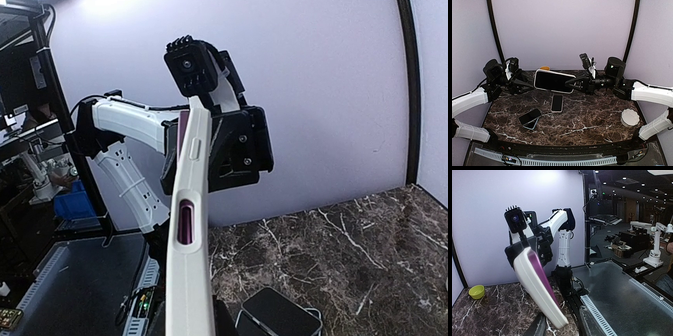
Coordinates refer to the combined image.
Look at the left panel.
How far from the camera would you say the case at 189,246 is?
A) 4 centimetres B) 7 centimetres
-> B
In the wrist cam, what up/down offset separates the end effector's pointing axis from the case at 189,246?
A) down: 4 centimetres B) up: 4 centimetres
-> B
